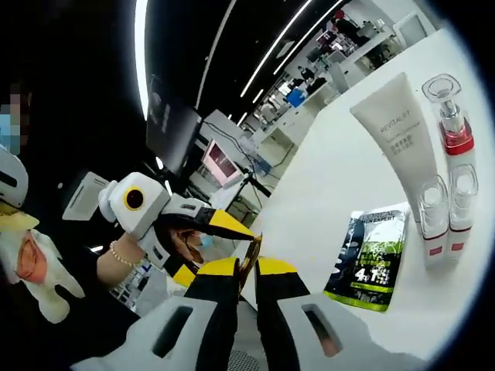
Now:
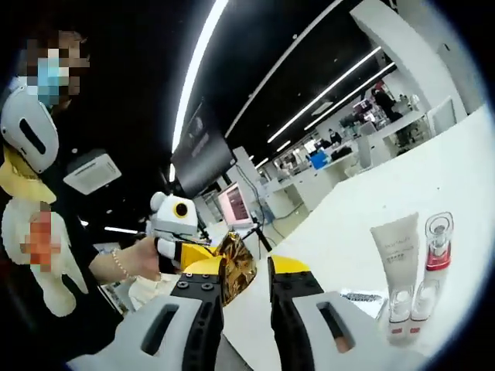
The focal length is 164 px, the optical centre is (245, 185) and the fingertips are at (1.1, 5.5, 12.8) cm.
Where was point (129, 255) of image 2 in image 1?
[123, 246]
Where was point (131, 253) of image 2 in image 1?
[124, 244]
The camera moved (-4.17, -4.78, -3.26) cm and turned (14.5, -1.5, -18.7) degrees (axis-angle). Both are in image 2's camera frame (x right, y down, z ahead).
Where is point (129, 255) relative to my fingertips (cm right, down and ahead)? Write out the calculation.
Same point in image 1: (123, 246)
Lens distortion: too large to triangulate
Depth ≈ 23.4 cm
Right of the camera ≈ -22.1 cm
Down from the camera ≈ 13.3 cm
Offset = (right, down, depth) − fingertips = (-22.1, 13.3, 23.4) − (1.1, 5.5, 12.8) = (-23.2, 7.8, 10.6) cm
Would closing now pinch that exact spot? no
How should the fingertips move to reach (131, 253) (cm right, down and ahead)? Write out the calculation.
Same point in image 1: (124, 244)
Lens distortion: too large to triangulate
Depth ≈ 23.8 cm
Right of the camera ≈ -21.7 cm
Down from the camera ≈ 13.0 cm
Offset = (right, down, depth) − fingertips = (-21.7, 13.0, 23.8) − (1.1, 5.5, 12.8) = (-22.8, 7.5, 11.0) cm
Would closing now pinch that exact spot? no
